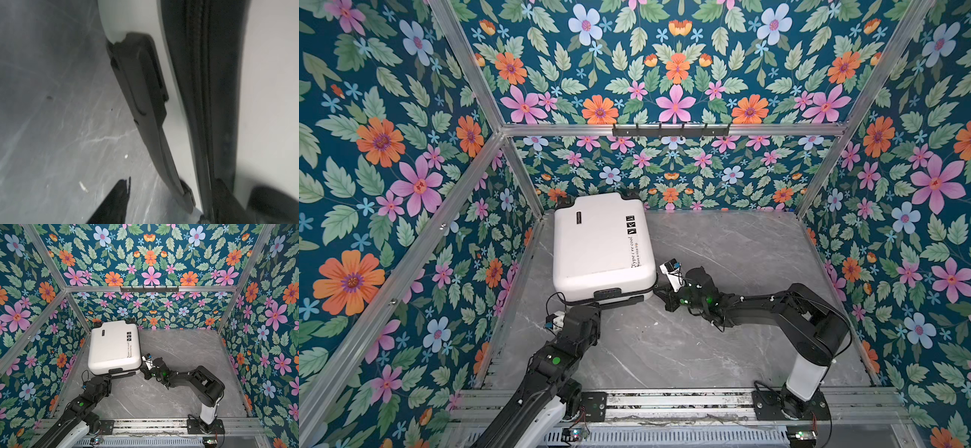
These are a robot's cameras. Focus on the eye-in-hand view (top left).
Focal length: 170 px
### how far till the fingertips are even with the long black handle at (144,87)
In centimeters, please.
2.8 centimeters.

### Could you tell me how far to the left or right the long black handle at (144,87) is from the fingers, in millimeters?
Roughly 15 millimeters left.

